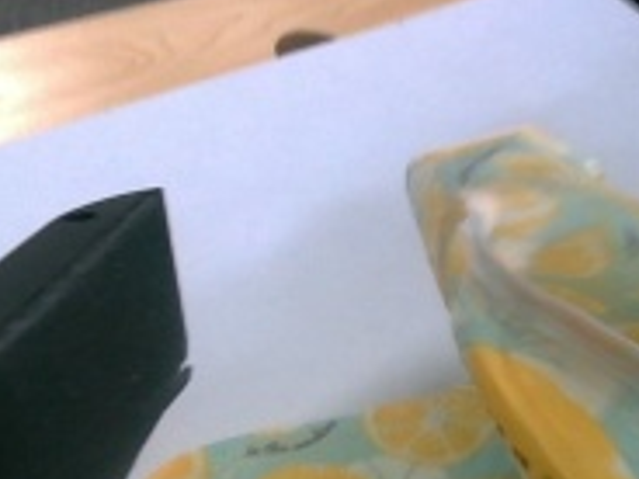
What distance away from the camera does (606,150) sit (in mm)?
449

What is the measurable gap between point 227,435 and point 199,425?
1.1cm

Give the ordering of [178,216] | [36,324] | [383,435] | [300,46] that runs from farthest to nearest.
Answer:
[300,46]
[178,216]
[383,435]
[36,324]

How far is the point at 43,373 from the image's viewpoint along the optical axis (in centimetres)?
6.9

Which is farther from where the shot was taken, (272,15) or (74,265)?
(272,15)

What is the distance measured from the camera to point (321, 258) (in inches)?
14.07

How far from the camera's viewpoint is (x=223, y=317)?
32.7 cm

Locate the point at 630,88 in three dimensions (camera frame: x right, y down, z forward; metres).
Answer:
(0.216, -0.106, 0.506)

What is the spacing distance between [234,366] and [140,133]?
0.482ft

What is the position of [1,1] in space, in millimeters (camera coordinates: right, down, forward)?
(-574, -435, 1554)

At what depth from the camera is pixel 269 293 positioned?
33.9 centimetres

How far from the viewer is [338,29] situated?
523 mm

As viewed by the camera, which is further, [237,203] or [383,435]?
[237,203]

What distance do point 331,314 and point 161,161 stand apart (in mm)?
119

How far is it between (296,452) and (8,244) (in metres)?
0.163

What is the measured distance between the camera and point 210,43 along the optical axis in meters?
0.492

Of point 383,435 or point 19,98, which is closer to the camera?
point 383,435

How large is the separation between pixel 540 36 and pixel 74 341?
51.9 centimetres

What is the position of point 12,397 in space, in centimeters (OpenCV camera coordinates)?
(-2.4, 1.3, 6.5)

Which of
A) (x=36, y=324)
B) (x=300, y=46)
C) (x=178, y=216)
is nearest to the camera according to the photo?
(x=36, y=324)

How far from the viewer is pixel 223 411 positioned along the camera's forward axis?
0.296 meters

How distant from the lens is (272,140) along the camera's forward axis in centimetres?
41.2

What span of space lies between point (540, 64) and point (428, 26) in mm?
80
